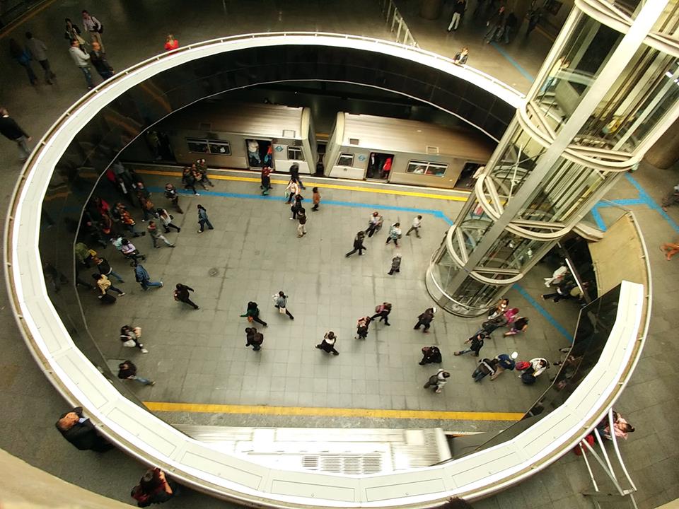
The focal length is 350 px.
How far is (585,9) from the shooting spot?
251 inches

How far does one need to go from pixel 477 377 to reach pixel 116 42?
18.4m

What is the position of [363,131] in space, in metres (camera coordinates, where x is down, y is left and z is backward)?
(-5.50, -1.06, -15.89)

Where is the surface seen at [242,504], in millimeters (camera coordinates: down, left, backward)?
(3771, 1467, -5352)

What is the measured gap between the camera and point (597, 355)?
777 cm

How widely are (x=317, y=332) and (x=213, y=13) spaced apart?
1479 cm

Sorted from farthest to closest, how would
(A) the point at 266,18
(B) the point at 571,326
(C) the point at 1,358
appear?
(A) the point at 266,18
(B) the point at 571,326
(C) the point at 1,358

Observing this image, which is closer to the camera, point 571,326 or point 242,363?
point 242,363

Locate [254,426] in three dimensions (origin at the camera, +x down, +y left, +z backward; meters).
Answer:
(4.94, 2.44, -10.17)

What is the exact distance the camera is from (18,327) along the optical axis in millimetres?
6871

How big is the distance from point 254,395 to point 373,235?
24.9 feet

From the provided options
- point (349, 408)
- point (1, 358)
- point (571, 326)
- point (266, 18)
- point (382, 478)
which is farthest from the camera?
point (266, 18)

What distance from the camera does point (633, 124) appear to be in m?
6.79

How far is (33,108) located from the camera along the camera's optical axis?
11.2 metres

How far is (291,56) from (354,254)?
8575mm

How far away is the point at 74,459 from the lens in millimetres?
5789

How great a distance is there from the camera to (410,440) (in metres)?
8.30

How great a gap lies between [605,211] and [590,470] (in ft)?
27.4

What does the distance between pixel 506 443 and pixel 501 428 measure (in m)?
5.70

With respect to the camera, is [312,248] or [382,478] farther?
[312,248]

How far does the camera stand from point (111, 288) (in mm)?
11852

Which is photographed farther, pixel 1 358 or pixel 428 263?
pixel 428 263

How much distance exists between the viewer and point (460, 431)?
34.7 feet
